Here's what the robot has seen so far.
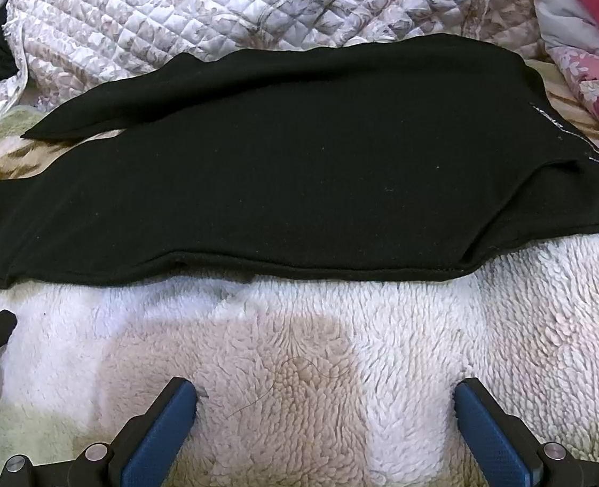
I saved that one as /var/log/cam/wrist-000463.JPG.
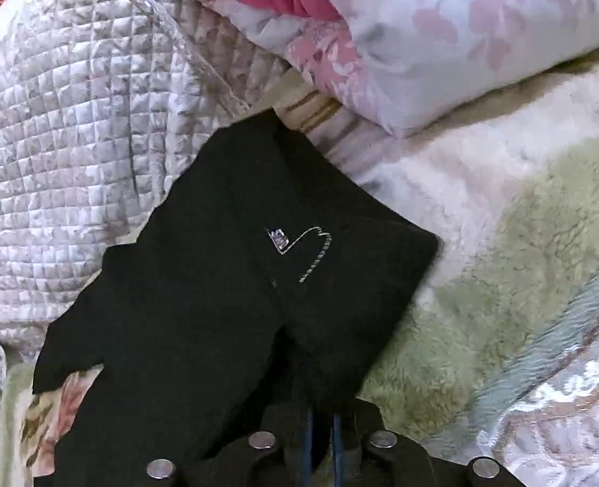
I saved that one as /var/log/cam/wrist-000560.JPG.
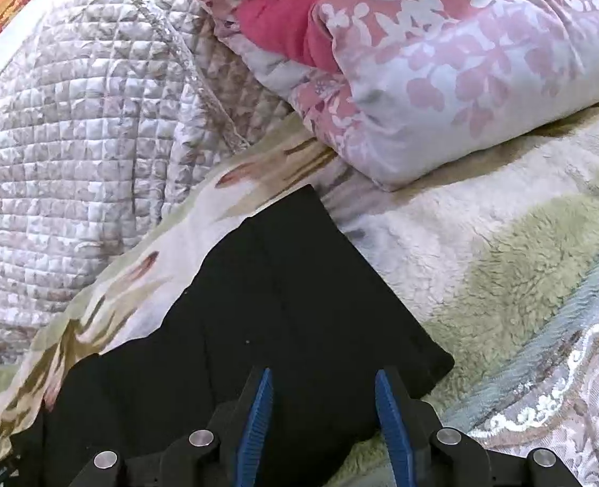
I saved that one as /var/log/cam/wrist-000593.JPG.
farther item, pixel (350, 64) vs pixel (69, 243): pixel (69, 243)
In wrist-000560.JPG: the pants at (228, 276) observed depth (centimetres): 21.9
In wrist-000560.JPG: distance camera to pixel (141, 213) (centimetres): 52.2
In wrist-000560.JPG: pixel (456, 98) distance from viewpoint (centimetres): 16.6
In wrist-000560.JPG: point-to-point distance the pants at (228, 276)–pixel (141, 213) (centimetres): 38.5
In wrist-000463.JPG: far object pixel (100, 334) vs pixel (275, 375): pixel (100, 334)
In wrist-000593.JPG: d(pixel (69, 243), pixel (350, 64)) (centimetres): 56.6
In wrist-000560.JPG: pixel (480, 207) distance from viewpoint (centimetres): 13.6
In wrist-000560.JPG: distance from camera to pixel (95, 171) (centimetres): 45.3
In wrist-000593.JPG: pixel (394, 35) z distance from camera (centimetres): 14.7
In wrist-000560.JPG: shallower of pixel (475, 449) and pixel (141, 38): pixel (475, 449)
